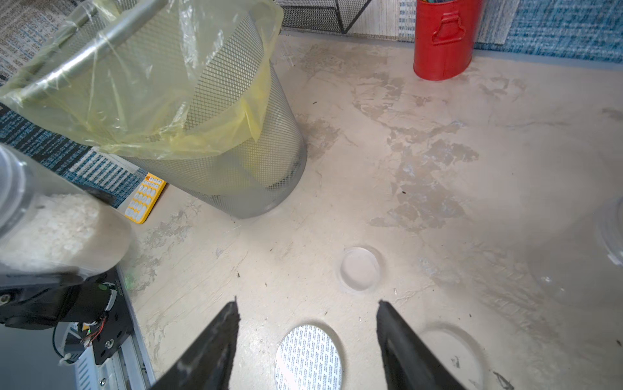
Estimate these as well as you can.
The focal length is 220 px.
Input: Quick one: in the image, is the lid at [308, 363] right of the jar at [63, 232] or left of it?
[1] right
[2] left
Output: 1
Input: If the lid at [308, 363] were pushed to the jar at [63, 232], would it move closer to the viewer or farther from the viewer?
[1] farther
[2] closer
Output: 2
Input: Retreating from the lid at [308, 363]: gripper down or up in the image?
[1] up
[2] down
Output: 1
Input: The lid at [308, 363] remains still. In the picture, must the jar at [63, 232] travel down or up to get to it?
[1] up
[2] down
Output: 2
